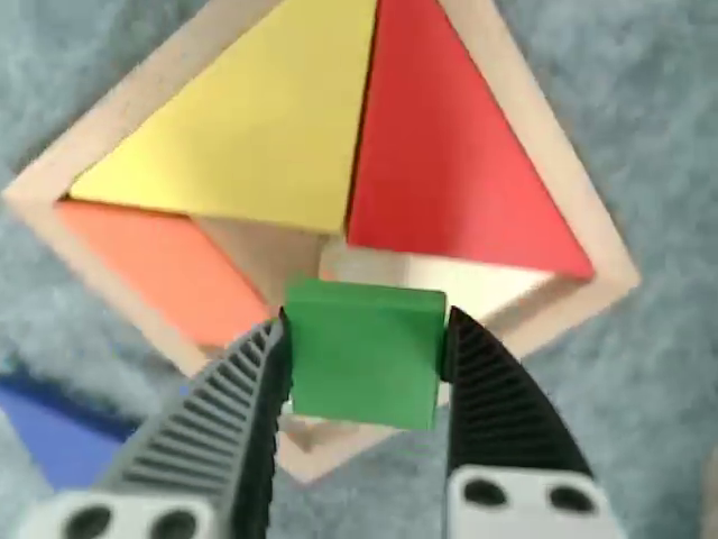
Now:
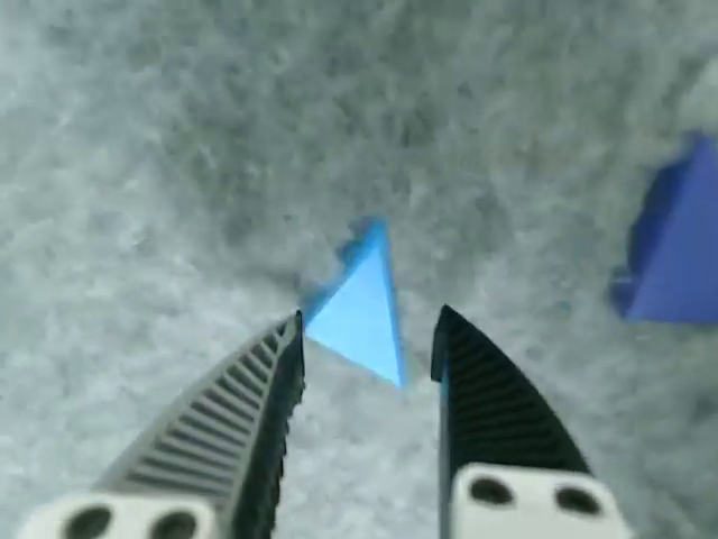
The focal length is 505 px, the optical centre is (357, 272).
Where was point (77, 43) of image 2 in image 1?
out of view
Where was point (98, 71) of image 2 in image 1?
out of view
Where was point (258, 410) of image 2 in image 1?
on the gripper
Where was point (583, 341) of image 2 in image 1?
hidden
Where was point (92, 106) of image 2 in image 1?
out of view
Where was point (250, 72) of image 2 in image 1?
out of view
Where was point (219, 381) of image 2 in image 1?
on the gripper
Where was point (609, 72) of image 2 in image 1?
out of view
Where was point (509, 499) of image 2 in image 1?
on the gripper
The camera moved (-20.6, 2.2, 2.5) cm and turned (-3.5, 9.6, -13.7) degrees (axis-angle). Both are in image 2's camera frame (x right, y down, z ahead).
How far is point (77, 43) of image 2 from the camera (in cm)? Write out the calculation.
In image 1: out of view, so can't triangulate
Estimated depth ≈ 9.7 cm
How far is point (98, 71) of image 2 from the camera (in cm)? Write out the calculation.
In image 1: out of view, so can't triangulate
Estimated depth ≈ 10.0 cm
